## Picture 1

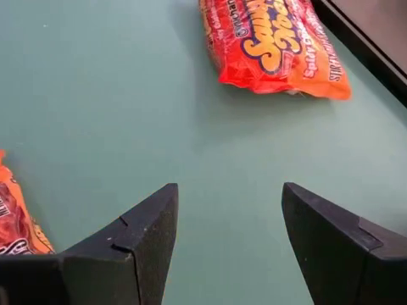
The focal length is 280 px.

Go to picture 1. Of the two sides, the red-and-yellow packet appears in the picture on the right.
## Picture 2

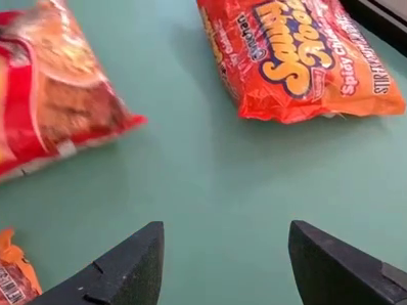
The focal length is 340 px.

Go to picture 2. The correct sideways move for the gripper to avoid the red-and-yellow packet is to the left.
